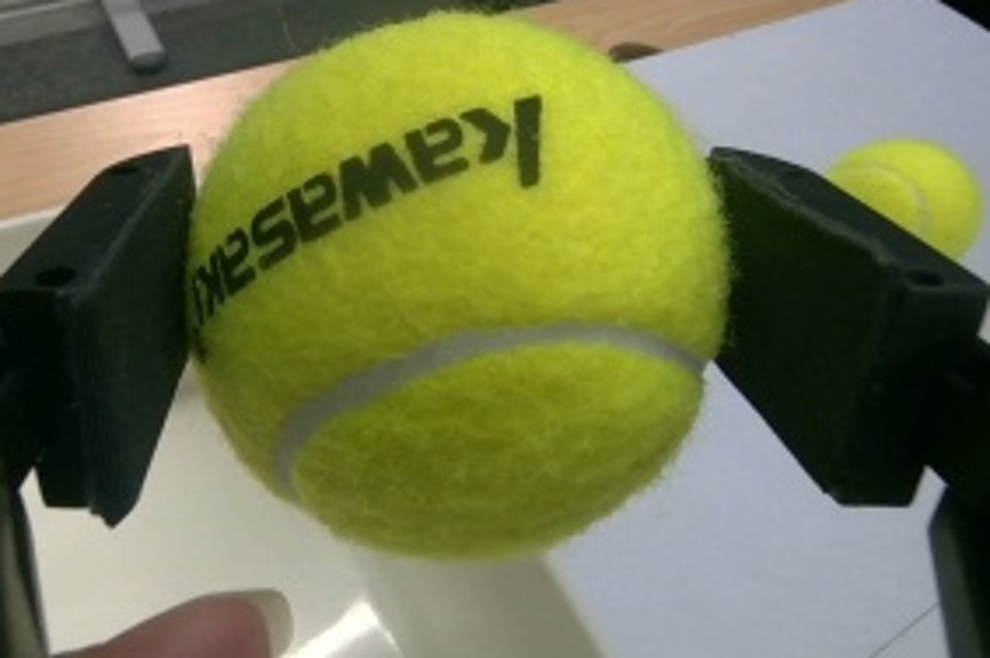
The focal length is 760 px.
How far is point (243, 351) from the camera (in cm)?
8.9
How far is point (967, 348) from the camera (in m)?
0.077
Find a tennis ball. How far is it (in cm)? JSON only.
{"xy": [456, 257], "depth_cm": 7.8}
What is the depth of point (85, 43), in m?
1.585
